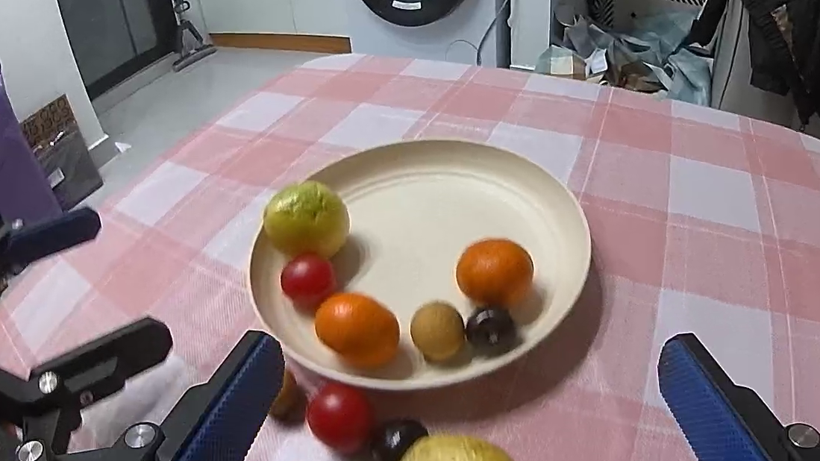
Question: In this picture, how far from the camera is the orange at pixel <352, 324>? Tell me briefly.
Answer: The camera is 7.8 inches from the orange at pixel <352, 324>.

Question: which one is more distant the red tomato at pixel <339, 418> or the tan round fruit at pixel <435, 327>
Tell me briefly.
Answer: I'd go with the tan round fruit.

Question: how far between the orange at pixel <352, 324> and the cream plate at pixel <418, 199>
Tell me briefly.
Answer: My estimate is 5.4 inches.

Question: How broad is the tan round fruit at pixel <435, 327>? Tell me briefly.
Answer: I'd put it at 1.0 inches.

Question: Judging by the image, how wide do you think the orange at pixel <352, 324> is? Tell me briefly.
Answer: Maybe 1.6 inches.

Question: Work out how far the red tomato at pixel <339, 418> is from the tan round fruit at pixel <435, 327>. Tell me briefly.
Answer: Around 2.5 inches, point to point.

